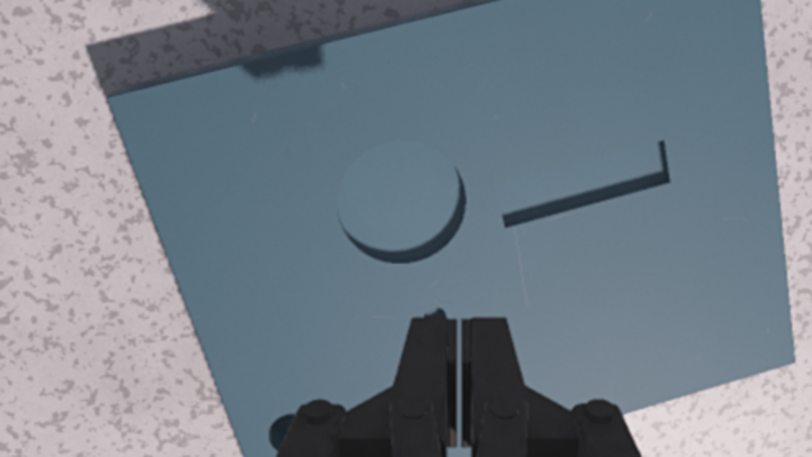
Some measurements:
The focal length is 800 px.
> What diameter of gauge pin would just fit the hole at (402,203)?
3.5 cm
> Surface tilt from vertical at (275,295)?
90 deg
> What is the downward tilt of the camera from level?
70 deg
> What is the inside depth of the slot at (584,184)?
0.3 cm
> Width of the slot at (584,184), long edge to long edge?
1.3 cm
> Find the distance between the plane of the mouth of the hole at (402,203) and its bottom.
0.3 cm
